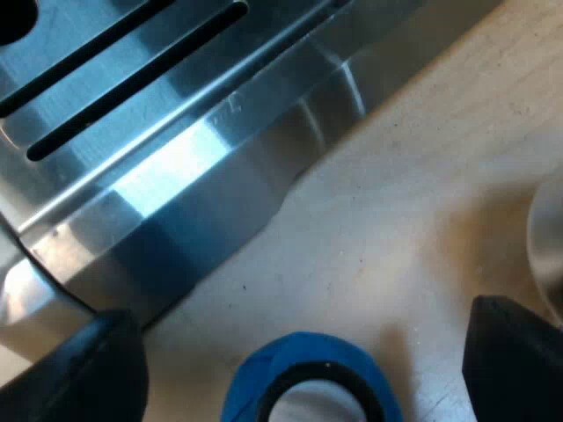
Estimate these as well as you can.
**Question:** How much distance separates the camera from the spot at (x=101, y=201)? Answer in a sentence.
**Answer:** The depth is 12.5 cm.

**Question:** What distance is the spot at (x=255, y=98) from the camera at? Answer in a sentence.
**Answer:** That's 13.6 cm.

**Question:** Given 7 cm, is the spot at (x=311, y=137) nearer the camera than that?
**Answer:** no

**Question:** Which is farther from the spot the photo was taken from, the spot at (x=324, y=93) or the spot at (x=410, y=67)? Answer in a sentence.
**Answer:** The spot at (x=410, y=67) is further away.

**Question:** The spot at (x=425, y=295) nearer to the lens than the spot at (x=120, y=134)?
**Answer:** no

